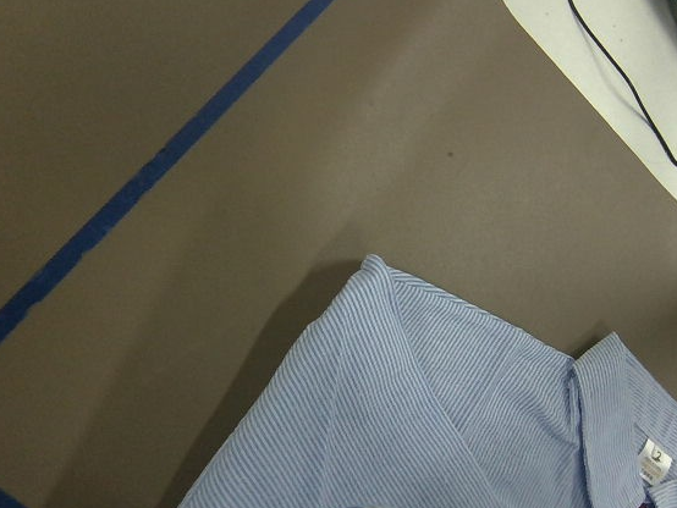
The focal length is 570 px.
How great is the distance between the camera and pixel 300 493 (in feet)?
0.950

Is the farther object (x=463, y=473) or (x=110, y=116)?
(x=463, y=473)

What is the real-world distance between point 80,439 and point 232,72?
0.196 metres

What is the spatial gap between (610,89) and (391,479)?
45.6cm

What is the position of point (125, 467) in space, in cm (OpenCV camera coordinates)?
(-9.7, 9.7, 26.1)

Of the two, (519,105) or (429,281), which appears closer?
(429,281)

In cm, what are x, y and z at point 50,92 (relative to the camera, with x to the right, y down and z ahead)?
(-13.6, -7.7, 26.7)

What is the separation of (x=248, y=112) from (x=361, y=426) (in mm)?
180

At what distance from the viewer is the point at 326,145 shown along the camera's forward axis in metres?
0.321

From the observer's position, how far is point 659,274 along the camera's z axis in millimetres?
417

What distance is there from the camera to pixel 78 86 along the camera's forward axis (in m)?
0.272

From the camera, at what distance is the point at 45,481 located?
0.248 meters

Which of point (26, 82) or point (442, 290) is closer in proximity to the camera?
point (26, 82)

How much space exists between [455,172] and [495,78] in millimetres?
76

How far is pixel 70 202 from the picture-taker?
0.870 feet

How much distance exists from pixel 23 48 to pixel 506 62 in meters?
0.289

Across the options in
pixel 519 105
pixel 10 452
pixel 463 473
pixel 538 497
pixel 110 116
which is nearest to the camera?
pixel 10 452

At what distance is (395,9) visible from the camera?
13.81 inches

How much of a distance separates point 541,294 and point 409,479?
145 mm

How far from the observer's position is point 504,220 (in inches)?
14.40

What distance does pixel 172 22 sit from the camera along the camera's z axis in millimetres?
294

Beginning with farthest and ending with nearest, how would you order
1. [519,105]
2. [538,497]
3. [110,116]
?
[519,105] > [538,497] > [110,116]

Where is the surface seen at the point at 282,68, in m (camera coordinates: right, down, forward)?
(-0.031, -0.103, 0.316)
